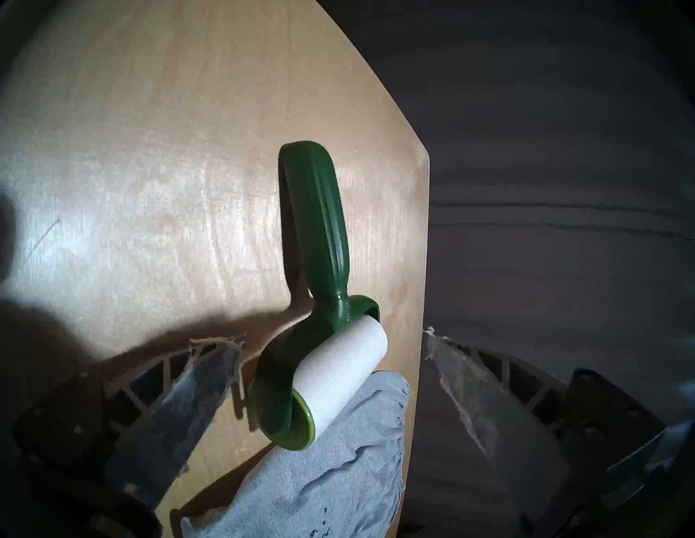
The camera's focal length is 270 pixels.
From where the picture was taken, point column 133, row 113 is about 8 cm away.
From where the picture was taken, point column 193, row 263 is about 11 cm away.
From where the picture was taken, point column 552, row 187 is about 89 cm away.
From where the picture was taken, point column 430, row 380 is about 117 cm away.
From where the picture was taken, point column 422, row 287 is about 51 cm away.
From where the picture was taken, point column 195, row 184 is about 10 cm away.
Point column 525, row 203 sits 94 cm from the camera.
The Euclidean distance from point column 525, row 203 to point column 193, row 263 measures 116 cm.
